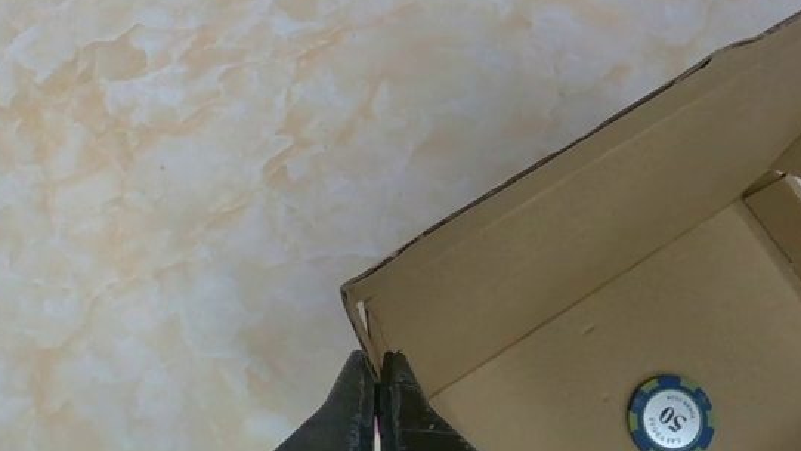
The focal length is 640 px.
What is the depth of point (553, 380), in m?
0.293
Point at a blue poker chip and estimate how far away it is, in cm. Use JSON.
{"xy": [671, 408], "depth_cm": 28.7}
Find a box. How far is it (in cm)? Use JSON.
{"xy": [727, 294], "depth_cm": 29.6}
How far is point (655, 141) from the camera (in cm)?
15.8
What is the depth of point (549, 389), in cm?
29.2
